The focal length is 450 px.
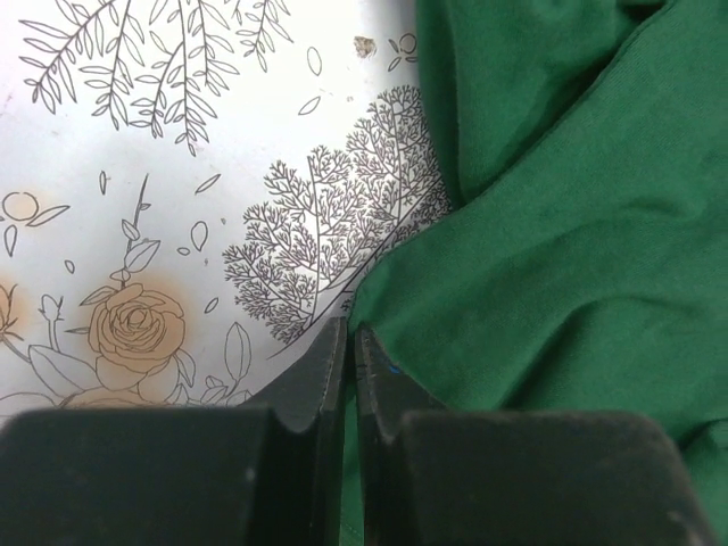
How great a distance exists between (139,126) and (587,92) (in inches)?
4.67

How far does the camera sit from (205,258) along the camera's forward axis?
13.1 cm

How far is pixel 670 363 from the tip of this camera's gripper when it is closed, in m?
0.115

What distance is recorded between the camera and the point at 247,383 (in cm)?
14.8

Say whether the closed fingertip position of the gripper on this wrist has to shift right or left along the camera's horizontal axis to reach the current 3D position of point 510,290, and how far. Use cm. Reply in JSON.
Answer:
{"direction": "right", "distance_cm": 4.9}

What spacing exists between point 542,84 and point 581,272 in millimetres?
56

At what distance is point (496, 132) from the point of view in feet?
0.405

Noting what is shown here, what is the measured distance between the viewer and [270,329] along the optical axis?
0.474 feet

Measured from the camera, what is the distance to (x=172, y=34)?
112mm

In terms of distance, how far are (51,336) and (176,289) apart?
3.6 centimetres

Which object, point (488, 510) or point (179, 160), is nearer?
point (488, 510)

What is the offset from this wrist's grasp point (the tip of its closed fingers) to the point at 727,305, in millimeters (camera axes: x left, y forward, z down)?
(-129, 1, -8)

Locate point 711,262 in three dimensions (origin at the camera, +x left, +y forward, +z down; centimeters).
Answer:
(-11.8, 14.6, -0.5)

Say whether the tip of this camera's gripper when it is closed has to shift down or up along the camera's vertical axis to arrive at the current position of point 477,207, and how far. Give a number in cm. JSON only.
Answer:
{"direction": "up", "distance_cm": 3.8}

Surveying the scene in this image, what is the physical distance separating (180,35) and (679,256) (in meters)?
0.162

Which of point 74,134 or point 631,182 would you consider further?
point 631,182

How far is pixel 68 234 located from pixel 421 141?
0.347 feet

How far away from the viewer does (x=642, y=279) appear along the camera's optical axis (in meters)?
0.138

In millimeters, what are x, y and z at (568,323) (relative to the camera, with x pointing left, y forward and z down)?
(-68, 141, 15)

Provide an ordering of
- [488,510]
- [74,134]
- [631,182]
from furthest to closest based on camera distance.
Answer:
[631,182] > [74,134] > [488,510]

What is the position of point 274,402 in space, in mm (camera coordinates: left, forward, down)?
(15, 81, 23)

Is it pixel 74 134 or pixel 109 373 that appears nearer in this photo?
pixel 74 134

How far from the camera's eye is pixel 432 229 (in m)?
0.133

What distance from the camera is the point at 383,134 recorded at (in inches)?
5.42

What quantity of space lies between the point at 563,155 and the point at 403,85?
0.051 metres

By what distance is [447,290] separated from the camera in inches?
5.39

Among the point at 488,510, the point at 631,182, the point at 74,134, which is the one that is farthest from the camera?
the point at 631,182
